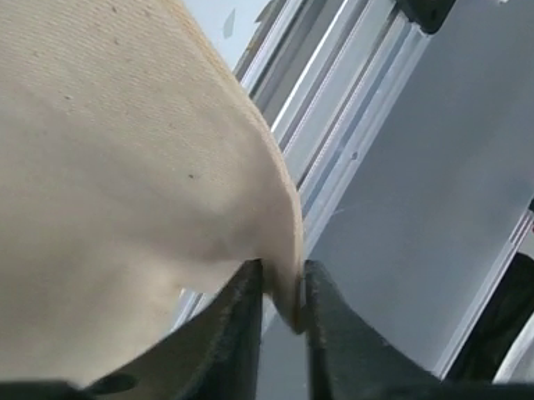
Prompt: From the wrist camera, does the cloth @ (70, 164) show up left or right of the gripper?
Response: Left

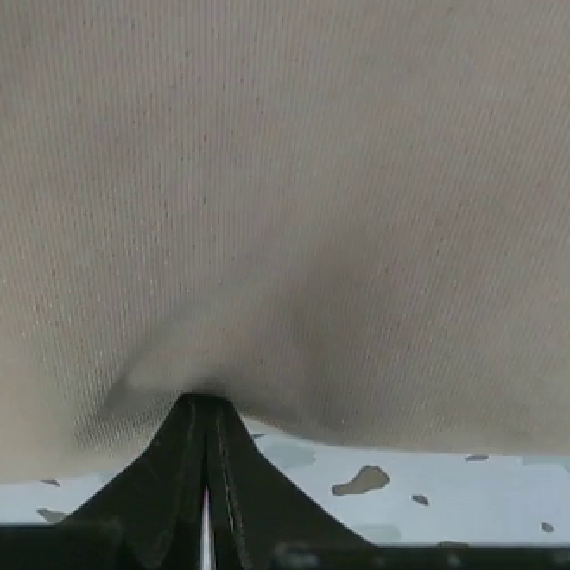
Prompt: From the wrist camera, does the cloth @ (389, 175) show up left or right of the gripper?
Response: Right

